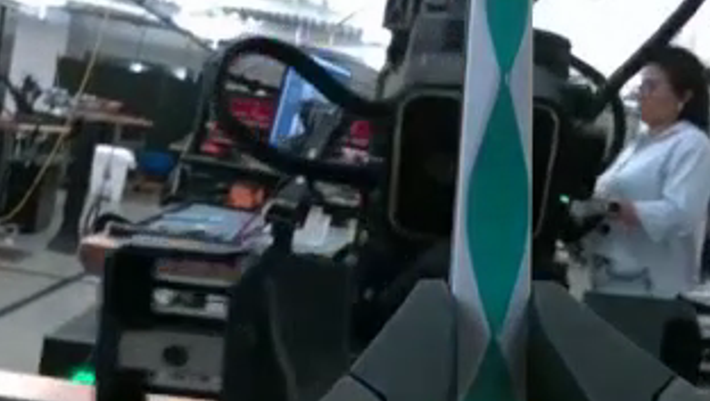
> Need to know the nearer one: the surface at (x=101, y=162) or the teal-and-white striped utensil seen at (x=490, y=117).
the teal-and-white striped utensil seen at (x=490, y=117)
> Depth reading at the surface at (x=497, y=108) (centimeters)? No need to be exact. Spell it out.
ten centimetres
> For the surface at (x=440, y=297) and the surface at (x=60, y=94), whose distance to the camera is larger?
the surface at (x=60, y=94)
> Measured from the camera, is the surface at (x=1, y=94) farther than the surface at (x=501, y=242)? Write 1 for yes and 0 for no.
1
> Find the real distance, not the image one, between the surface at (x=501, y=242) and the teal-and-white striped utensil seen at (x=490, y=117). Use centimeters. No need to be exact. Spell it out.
two centimetres
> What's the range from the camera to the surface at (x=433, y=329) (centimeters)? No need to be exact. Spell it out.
nine centimetres
